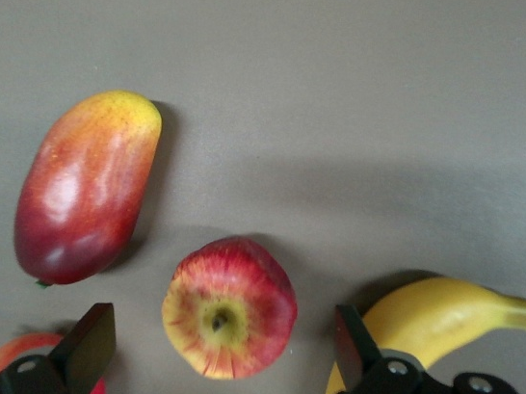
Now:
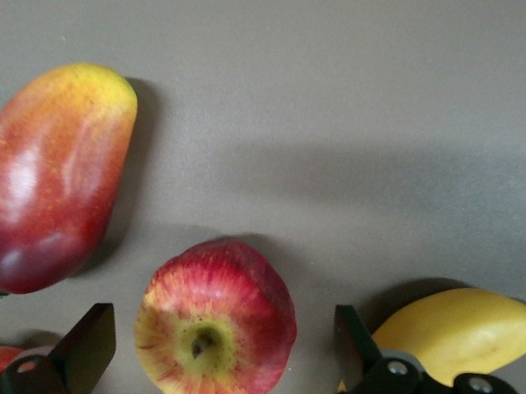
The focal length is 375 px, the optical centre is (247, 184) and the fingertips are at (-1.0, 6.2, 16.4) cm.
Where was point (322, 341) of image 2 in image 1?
[319, 326]
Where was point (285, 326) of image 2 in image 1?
[288, 305]
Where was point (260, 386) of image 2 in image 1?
[268, 354]
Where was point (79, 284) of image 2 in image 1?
[108, 278]
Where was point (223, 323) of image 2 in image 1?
[238, 302]
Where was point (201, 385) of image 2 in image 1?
[220, 354]
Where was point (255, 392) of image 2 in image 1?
[264, 359]
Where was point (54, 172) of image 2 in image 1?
[96, 181]
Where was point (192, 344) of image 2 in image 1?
[212, 320]
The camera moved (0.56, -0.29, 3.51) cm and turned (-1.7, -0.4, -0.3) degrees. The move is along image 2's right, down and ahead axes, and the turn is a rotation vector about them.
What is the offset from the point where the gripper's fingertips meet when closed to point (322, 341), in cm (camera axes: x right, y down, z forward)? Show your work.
Same point in image 1: (319, 326)
Lens distortion: small
With the camera's turn undone = (319, 326) rotated by (1.7, 0.4, 0.3) degrees = (320, 314)
Disparity in y = 314 − 341 = -27 px
Pixels from centre = 314 − 184 = 130 px
Depth = (focal length × move down − pixels from centre × move ahead) ÷ disparity = (375 × (-0.29) − 130 × 3.51) ÷ (-27) = (-108.75 − 456.3) ÷ (-27) = -565.05 ÷ (-27) = 20.9 cm
Right of the camera = (x − centre x) × depth ÷ focal length = (322 − 247) × 20.9 ÷ 375 = 4.2 cm
Down from the camera = (y − centre y) × depth ÷ focal length = (341 − 184) × 20.9 ÷ 375 = 8.8 cm
From the fingertips = (right, down, depth) − fingertips = (4.2, 8.8, 20.9) − (-1.0, 6.2, 16.4) = (5.2, 2.6, 4.5) cm
Between the fingers? no
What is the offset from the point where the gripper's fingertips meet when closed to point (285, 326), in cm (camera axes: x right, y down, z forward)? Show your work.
Same point in image 1: (288, 305)
Lens distortion: small
With the camera's turn undone = (288, 305) rotated by (1.7, 0.4, 0.3) degrees = (290, 293)
Disparity in y = 293 − 326 = -33 px
Pixels from centre = 293 − 184 = 109 px
Depth = (focal length × move down − pixels from centre × move ahead) ÷ disparity = (375 × (-0.29) − 109 × 3.51) ÷ (-33) = (-108.75 − 382.59) ÷ (-33) = -491.34 ÷ (-33) = 14.9 cm
Right of the camera = (x − centre x) × depth ÷ focal length = (285 − 247) × 14.9 ÷ 375 = 1.5 cm
Down from the camera = (y − centre y) × depth ÷ focal length = (326 − 184) × 14.9 ÷ 375 = 5.6 cm
From the fingertips = (right, down, depth) − fingertips = (1.5, 5.6, 14.9) − (-1.0, 6.2, 16.4) = (2.5, -0.6, -1.5) cm
Between the fingers? maybe
